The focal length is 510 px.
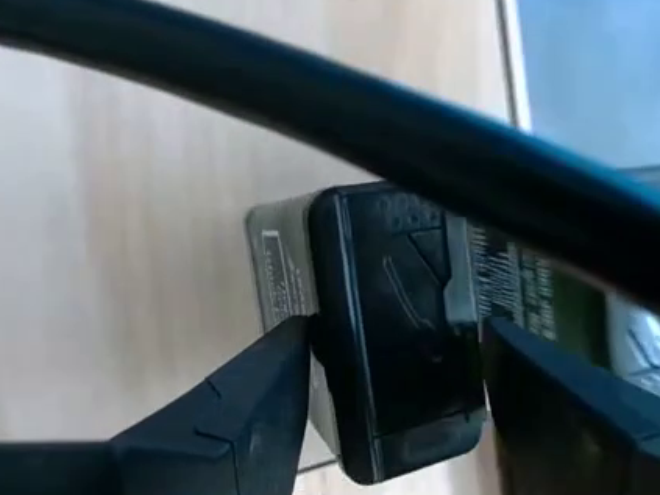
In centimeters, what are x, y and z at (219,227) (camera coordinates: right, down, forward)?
(-3.6, -0.7, 16.5)

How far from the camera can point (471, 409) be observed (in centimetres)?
10.5

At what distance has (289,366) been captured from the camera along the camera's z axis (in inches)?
3.24

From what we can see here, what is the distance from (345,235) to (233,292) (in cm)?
8.0

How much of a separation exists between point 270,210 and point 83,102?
68mm

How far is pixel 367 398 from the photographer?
0.325 feet

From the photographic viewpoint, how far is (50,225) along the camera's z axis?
0.151m

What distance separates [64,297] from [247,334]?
0.056 metres

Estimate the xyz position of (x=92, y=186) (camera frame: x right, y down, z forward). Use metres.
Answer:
(-0.071, -0.018, 0.154)

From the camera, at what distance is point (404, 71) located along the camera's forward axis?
0.594ft

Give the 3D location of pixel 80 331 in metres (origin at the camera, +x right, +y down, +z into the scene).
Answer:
(-0.075, 0.025, 0.154)

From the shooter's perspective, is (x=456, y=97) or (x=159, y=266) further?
(x=456, y=97)

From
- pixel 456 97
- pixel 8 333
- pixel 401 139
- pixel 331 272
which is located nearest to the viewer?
pixel 401 139

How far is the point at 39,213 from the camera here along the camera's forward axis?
0.150 m

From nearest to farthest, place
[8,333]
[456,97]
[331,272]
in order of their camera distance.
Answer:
[331,272] < [8,333] < [456,97]

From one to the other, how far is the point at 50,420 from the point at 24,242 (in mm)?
53

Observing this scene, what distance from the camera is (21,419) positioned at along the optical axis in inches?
5.93

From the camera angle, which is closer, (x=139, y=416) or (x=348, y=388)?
(x=348, y=388)

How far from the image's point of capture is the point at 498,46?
7.53 inches

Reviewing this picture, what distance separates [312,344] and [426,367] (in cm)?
2.4

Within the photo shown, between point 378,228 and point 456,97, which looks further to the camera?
point 456,97

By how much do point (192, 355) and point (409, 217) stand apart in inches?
3.79

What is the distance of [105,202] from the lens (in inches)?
6.10
